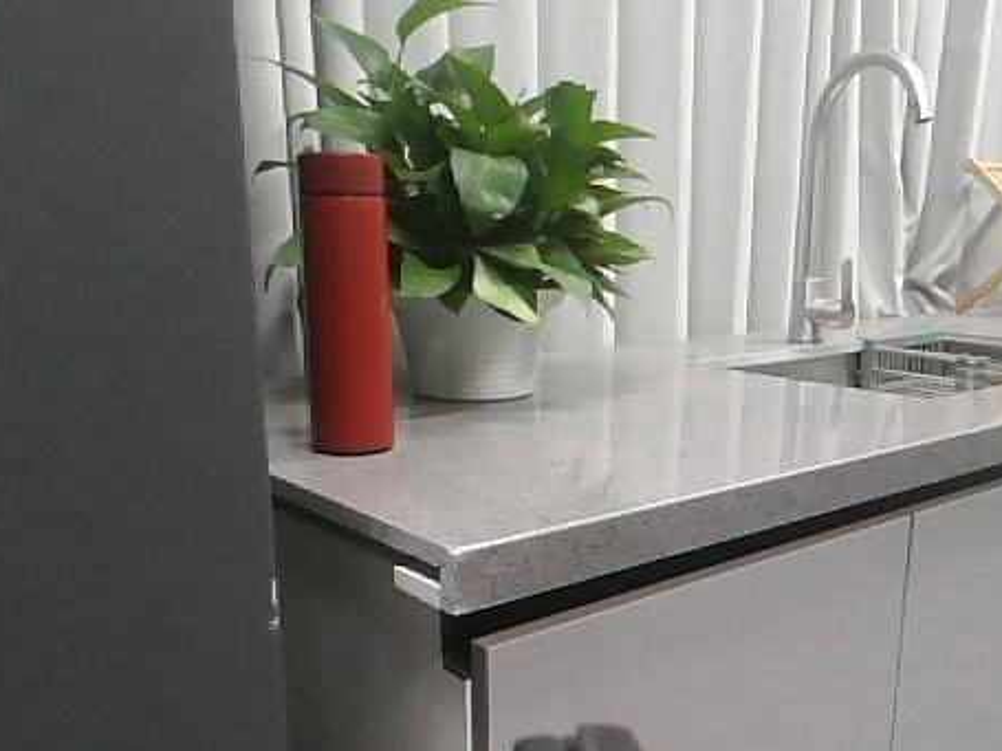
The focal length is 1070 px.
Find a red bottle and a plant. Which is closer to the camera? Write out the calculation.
Red bottle: at (340, 186), depth: about 86.9 cm
Plant: at (503, 192), depth: about 105.5 cm
Comparison: 86.9 < 105.5
Closer: red bottle
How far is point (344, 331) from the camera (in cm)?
90.9
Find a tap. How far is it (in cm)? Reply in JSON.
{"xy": [820, 313], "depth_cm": 171.9}
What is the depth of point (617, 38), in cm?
149.6
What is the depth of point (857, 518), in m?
0.975
